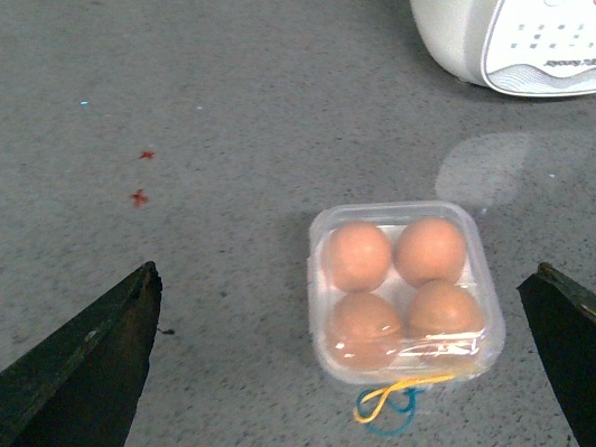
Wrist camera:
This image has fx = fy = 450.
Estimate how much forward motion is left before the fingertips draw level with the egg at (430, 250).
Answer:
125 millimetres or so.
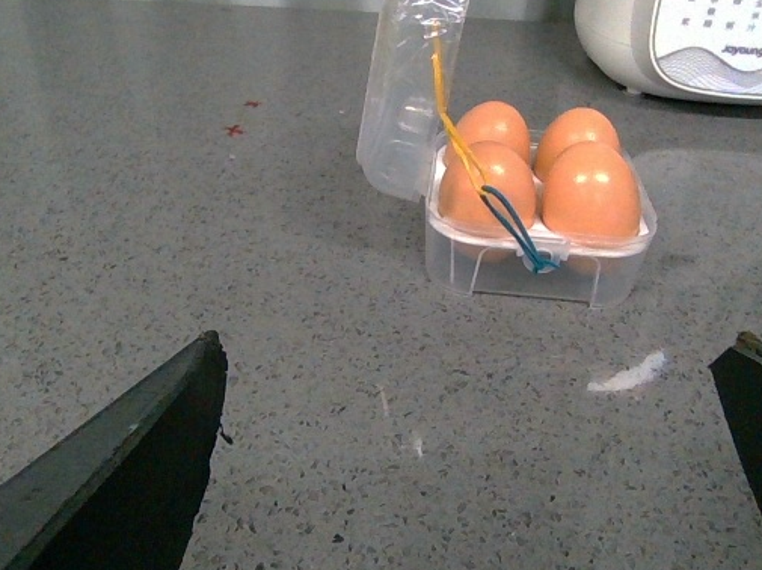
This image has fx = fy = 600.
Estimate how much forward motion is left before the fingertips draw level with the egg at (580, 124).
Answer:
194 millimetres or so.
